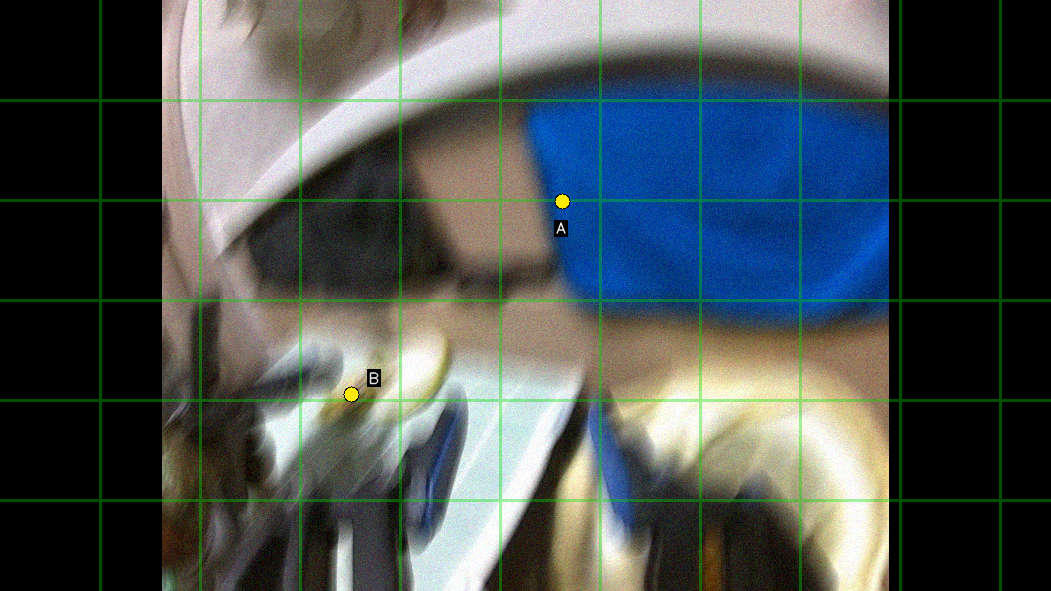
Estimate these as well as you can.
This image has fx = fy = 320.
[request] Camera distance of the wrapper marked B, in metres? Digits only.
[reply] 0.313
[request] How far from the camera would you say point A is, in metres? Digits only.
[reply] 0.228
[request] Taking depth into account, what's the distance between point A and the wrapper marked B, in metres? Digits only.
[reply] 0.296
